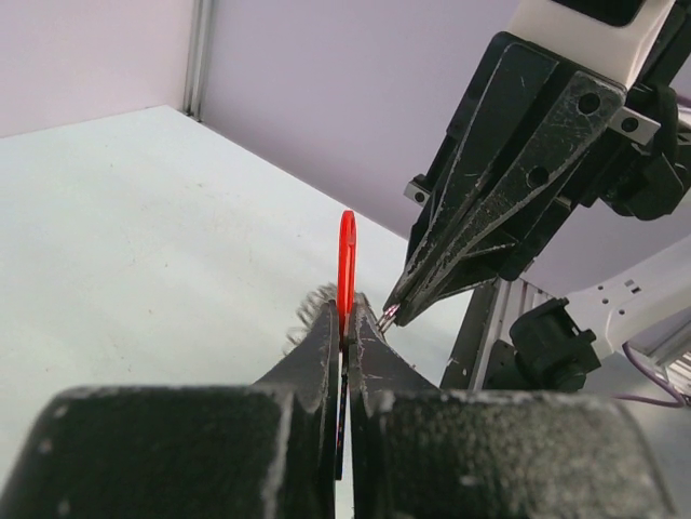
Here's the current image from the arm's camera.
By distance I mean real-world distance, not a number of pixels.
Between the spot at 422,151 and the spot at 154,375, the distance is 0.578 m.
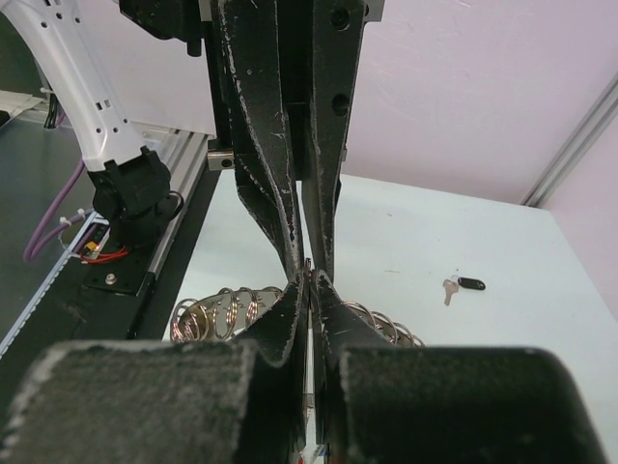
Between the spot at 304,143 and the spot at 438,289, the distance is 0.497 m.
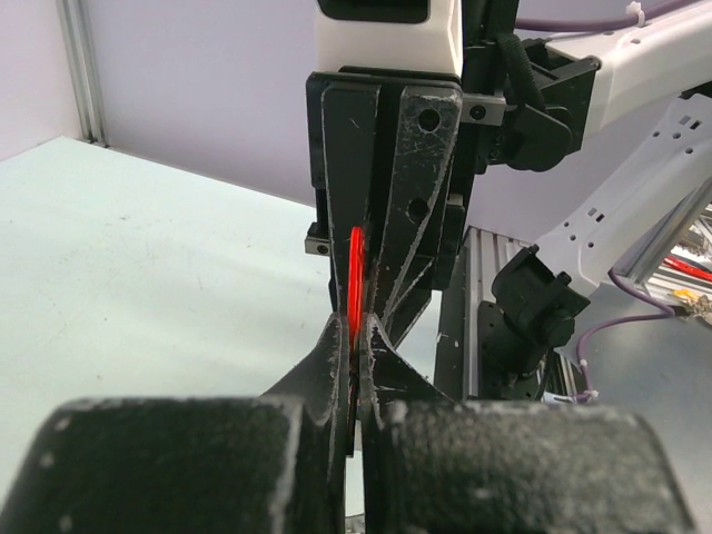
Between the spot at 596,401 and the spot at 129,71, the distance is 0.894 m.
